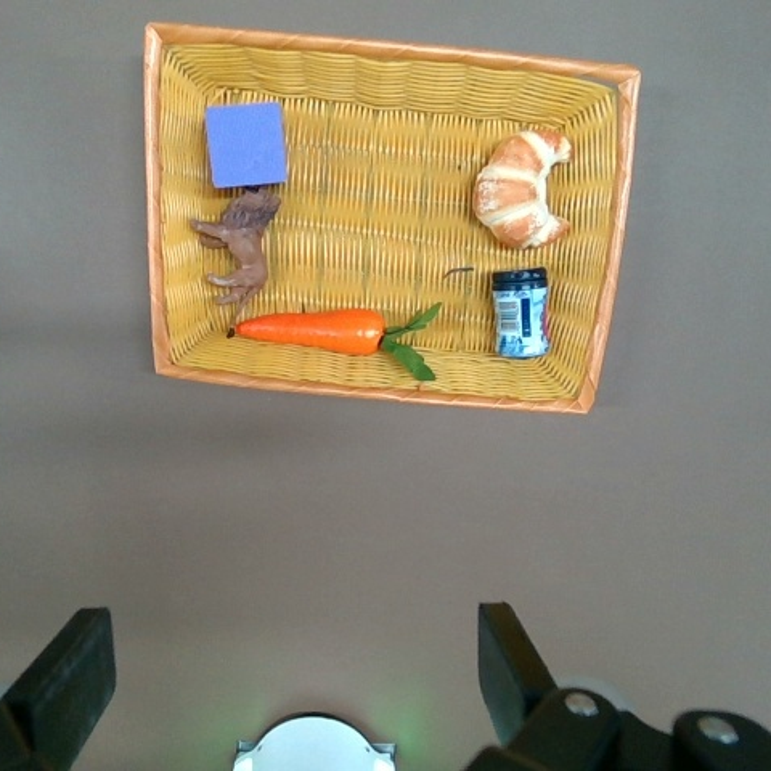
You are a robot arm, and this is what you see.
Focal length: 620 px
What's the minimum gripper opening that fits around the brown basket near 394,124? About 28cm.
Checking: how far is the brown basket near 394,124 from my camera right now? About 55cm.
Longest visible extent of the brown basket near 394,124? About 40cm.
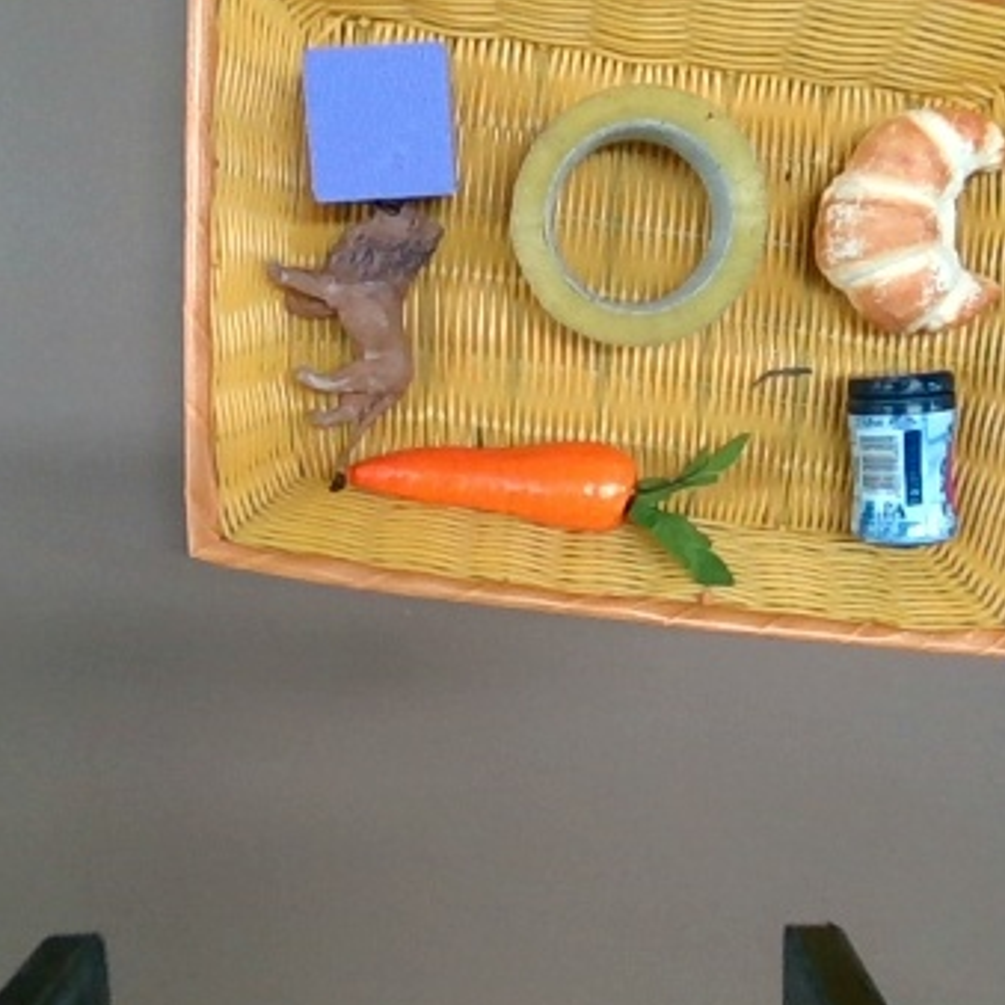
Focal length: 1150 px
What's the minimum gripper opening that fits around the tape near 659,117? About 11cm.
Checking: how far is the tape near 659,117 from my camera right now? About 49cm.
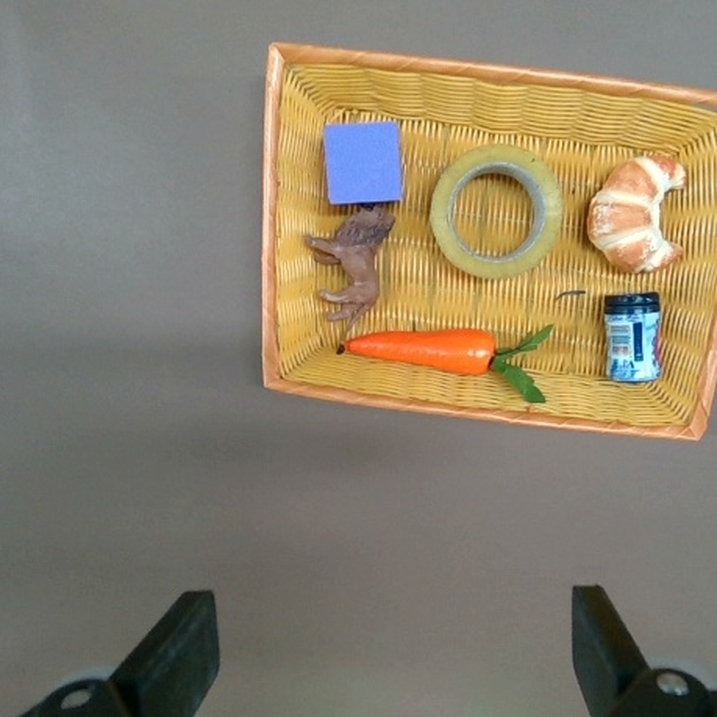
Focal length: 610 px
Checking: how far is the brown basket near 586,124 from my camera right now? About 51cm.
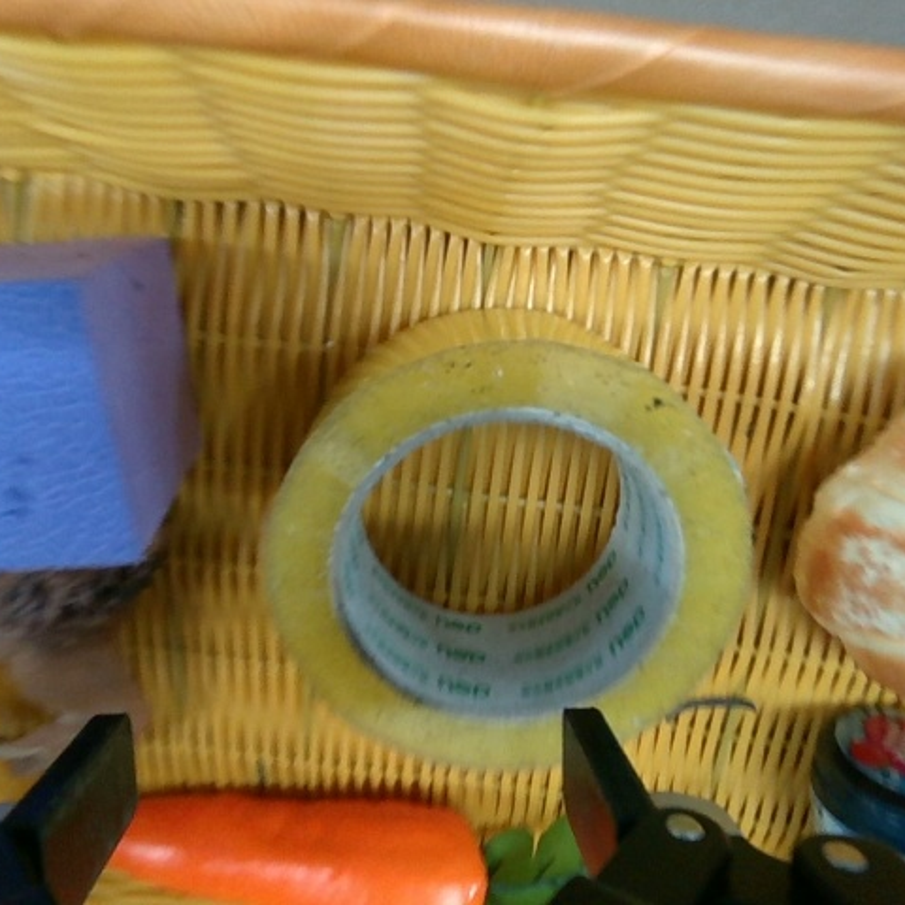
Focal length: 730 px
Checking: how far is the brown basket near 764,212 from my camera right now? About 15cm.
